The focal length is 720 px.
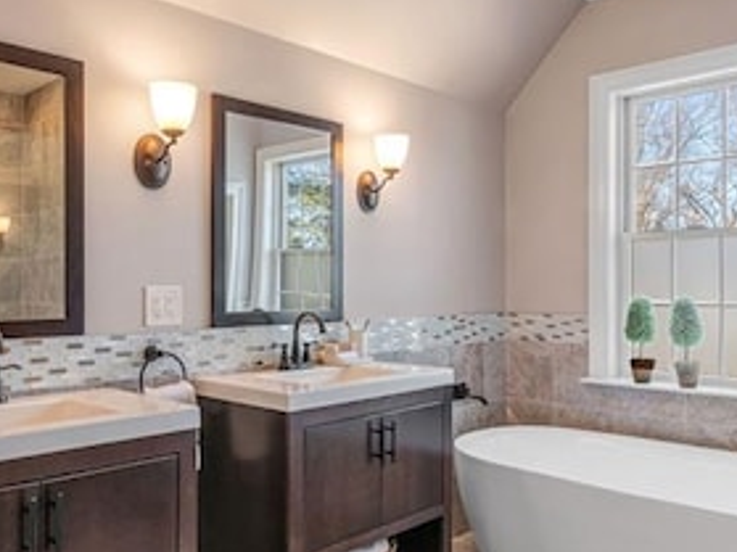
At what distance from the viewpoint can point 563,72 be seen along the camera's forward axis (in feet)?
12.3

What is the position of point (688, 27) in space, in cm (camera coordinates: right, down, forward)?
(145, -112, 333)

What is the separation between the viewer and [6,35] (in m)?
2.10

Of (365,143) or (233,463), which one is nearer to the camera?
(233,463)

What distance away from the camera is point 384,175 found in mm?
3274

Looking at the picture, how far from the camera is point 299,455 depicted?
221 centimetres

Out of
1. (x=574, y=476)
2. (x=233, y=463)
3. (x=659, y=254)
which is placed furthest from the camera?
(x=659, y=254)

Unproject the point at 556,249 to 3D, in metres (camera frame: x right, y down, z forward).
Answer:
(0.97, -0.13, 3.79)

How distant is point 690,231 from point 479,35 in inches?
53.8

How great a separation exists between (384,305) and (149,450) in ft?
5.42

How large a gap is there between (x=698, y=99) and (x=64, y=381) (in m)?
3.03

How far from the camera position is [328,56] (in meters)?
3.08

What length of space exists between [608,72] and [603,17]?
280mm

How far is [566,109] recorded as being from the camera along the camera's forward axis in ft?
12.3

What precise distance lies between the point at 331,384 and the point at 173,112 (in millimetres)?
1036

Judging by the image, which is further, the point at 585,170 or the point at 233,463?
the point at 585,170

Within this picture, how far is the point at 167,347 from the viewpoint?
2.48 meters

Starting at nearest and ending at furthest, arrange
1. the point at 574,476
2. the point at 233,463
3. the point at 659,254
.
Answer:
the point at 233,463 < the point at 574,476 < the point at 659,254

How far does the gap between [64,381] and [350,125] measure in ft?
5.43

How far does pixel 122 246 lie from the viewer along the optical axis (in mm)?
2370

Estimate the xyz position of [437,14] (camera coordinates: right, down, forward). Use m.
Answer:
(0.30, -1.14, 3.17)

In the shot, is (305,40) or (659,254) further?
(659,254)

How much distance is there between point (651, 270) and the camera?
142 inches
